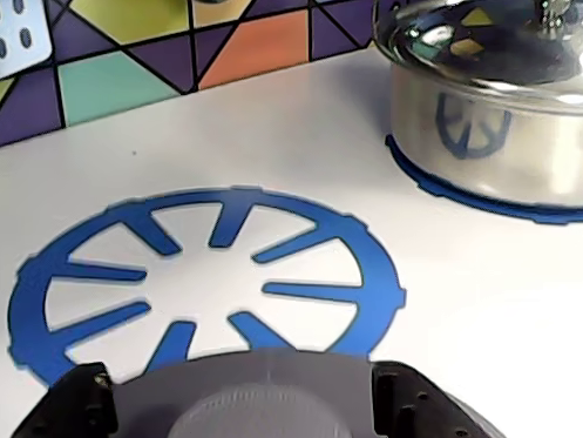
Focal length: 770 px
Prompt: Distance, the spot at (407, 358) to the spot at (255, 237) in mm? Number only.
Response: 64

Prompt: For the spot at (280, 237) and the spot at (173, 420), whose distance to the camera is larger?
Response: spot at (280, 237)

Prompt: How far is the spot at (255, 237) from where the picture was taken in mm? Number only.
Response: 213

